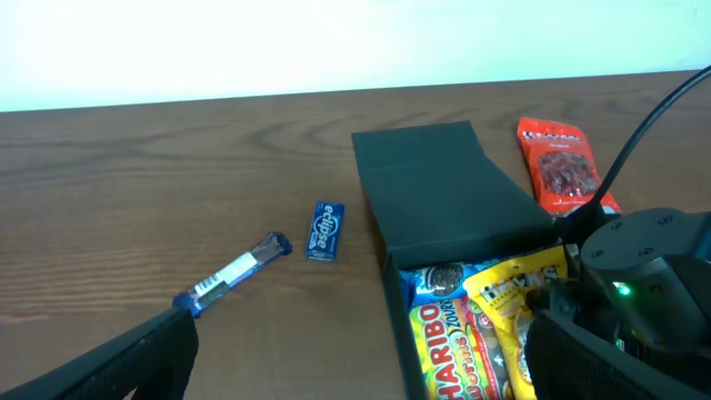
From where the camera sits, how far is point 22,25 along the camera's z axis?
1.655 ft

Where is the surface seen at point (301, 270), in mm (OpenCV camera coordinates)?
(-72, 88, 455)

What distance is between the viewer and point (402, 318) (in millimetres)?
369

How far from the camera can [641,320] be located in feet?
0.607

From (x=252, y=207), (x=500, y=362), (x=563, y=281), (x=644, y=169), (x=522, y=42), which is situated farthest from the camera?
(x=522, y=42)

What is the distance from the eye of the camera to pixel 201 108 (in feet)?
1.965

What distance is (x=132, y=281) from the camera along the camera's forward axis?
0.439 meters

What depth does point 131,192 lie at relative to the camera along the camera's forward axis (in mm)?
508

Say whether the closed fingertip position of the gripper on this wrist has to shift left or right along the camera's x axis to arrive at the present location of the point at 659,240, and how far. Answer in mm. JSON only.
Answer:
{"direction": "right", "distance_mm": 159}

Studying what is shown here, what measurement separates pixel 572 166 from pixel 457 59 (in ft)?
0.887

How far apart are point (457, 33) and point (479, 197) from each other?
0.307m

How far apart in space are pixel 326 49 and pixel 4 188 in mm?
509

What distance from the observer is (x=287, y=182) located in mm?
525

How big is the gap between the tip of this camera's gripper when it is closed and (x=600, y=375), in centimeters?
5.4

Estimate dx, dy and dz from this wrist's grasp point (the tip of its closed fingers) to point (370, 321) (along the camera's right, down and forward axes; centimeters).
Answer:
(1.5, 10.9, 32.9)

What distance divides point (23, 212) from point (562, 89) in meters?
0.873

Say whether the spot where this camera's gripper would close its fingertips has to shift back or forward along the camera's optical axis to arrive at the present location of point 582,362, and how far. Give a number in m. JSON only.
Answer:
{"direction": "back", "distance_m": 0.024}

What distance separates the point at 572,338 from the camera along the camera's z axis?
7.5 cm

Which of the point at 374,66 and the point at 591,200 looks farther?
the point at 374,66

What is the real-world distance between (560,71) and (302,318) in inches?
25.77

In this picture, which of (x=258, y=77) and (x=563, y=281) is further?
(x=258, y=77)

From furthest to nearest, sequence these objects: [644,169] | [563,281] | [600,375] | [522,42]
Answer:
[522,42]
[644,169]
[563,281]
[600,375]

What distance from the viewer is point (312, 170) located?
0.539 metres

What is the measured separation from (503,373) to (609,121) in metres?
0.484

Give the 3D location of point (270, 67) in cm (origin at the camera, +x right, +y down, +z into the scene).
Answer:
(-14.8, -22.2, 60.0)

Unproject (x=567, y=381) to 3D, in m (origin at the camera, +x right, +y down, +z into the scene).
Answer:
(0.046, 0.040, 0.078)

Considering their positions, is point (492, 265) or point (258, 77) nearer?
point (492, 265)
